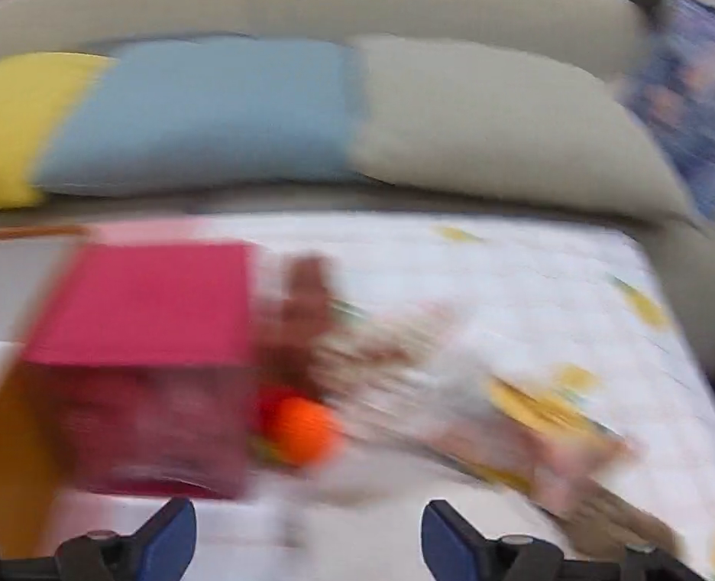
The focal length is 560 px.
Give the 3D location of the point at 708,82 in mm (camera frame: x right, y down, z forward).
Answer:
(532, -333, 708)

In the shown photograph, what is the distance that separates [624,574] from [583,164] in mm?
645

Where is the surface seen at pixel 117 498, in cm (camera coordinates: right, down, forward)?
(-15.5, 13.1, 32.9)

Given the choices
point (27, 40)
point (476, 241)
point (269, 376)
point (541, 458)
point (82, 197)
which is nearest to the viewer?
point (541, 458)

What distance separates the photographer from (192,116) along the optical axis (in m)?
0.659

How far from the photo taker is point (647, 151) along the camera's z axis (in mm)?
674

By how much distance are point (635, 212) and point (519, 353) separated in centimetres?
34.3

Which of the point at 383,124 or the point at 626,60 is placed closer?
the point at 383,124

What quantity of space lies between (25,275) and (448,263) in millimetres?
390

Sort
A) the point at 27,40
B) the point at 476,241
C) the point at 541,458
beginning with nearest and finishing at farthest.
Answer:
1. the point at 541,458
2. the point at 476,241
3. the point at 27,40

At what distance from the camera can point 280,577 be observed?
293 millimetres

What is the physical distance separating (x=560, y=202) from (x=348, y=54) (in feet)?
1.365

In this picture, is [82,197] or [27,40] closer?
[82,197]

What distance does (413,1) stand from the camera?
3.941 ft

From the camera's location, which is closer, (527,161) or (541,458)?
(541,458)

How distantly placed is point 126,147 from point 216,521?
48.8 centimetres

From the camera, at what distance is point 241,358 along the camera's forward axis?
0.896 ft

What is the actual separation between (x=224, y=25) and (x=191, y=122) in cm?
67.6

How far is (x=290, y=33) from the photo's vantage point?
119.6cm

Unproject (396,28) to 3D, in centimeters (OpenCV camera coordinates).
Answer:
(9.6, -59.9, 120.8)

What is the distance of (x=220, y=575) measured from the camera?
0.954 ft

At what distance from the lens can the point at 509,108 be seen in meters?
0.682

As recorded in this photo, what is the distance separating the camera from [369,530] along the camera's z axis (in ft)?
1.043
